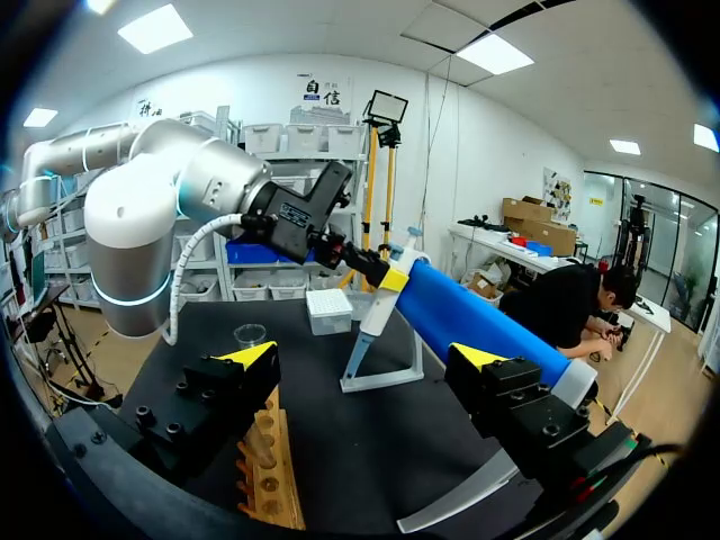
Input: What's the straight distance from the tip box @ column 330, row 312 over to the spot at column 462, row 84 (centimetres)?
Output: Measured in 3D, the distance from the tip box @ column 330, row 312 to the spot at column 462, row 84 is 321.3 centimetres.
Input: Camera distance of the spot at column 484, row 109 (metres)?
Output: The spot at column 484, row 109 has a depth from the camera of 2.398 metres.
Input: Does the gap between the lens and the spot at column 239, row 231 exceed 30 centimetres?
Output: No.
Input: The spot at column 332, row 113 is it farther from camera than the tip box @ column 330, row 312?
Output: Yes.
